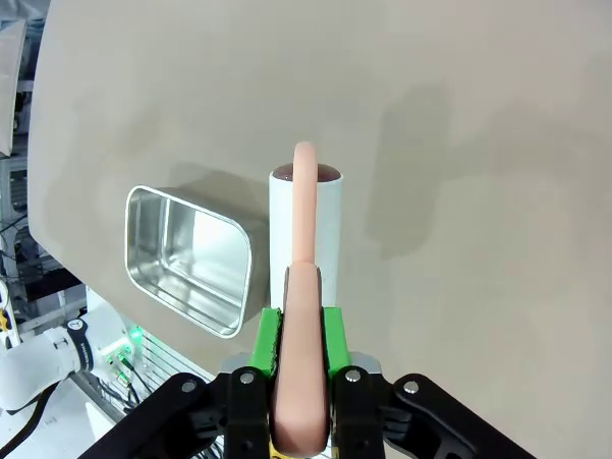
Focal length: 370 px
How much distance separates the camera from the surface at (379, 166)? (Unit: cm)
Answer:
31.4 centimeters
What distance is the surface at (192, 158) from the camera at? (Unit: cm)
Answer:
41.0 centimeters
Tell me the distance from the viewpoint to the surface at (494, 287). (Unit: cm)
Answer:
28.4 centimeters
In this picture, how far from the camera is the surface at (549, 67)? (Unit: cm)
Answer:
23.0 centimeters
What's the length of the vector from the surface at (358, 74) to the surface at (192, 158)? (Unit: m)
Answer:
0.212 meters
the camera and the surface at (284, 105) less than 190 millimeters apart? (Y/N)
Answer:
N
